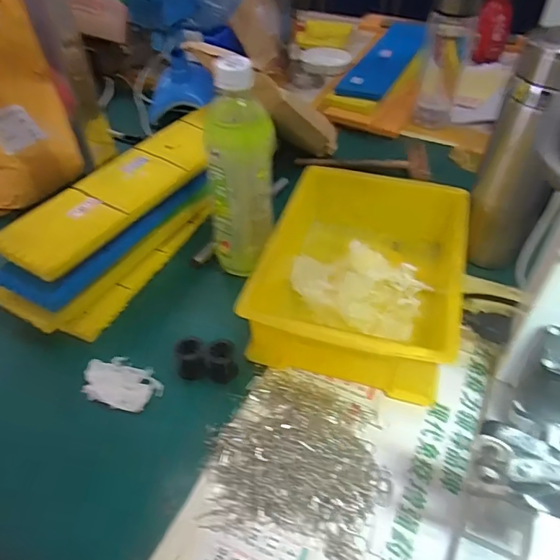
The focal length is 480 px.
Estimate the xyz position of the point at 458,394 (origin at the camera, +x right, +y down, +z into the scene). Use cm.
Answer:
(15.6, 10.0, 42.4)

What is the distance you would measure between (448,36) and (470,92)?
10.6 centimetres

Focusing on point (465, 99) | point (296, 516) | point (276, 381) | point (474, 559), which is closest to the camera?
point (474, 559)

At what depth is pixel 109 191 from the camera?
49.8 centimetres

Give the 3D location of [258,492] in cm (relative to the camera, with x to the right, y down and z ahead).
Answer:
(-1.6, 15.9, 36.2)

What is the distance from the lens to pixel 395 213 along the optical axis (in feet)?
1.79

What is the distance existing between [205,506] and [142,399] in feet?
0.35

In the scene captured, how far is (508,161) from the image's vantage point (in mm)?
460

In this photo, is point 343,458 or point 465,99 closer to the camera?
point 343,458

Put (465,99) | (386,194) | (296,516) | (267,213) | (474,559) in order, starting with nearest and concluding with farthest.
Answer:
1. (474,559)
2. (296,516)
3. (267,213)
4. (386,194)
5. (465,99)

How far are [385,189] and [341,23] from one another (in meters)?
0.67

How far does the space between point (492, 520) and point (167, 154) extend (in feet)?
1.52

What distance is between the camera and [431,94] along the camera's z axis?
2.452ft

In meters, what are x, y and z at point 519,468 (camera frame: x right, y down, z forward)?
(0.126, 0.100, 0.255)

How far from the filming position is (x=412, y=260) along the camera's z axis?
1.788ft

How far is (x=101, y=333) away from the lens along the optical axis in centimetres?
47.6

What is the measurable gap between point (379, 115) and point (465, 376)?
46.5 cm

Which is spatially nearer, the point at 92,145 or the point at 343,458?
the point at 343,458

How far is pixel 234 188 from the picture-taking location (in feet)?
1.47

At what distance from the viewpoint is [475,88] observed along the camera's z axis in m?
0.73

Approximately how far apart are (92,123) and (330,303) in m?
0.31

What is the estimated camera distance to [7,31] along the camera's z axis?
0.56m

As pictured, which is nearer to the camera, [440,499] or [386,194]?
[440,499]
